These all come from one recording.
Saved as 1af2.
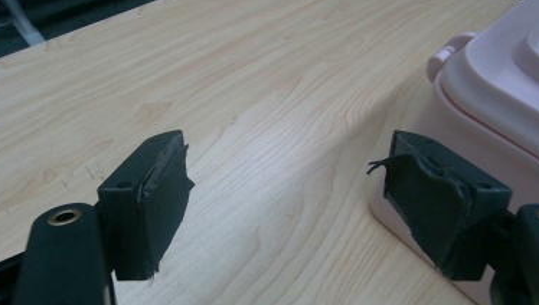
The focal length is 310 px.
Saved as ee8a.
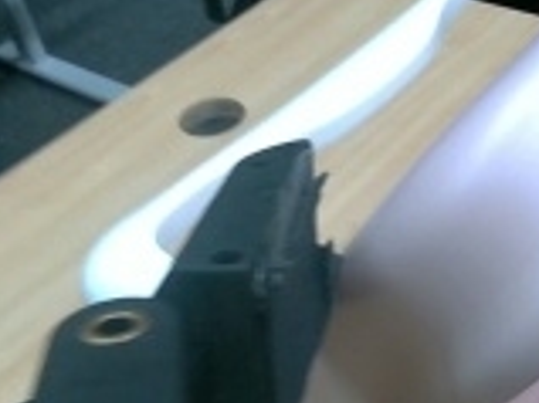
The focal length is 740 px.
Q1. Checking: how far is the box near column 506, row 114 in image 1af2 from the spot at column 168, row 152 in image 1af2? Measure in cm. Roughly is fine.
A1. 15 cm

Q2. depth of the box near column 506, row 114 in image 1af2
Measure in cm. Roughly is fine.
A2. 14 cm

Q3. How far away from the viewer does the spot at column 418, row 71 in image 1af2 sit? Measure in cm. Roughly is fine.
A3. 38 cm

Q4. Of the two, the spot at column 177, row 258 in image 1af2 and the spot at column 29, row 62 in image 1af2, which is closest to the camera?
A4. the spot at column 177, row 258 in image 1af2

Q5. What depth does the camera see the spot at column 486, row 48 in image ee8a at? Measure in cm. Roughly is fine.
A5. 59 cm

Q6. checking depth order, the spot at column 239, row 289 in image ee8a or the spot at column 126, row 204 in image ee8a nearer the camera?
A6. the spot at column 239, row 289 in image ee8a

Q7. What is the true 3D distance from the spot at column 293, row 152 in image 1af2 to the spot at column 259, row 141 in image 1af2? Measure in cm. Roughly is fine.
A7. 3 cm

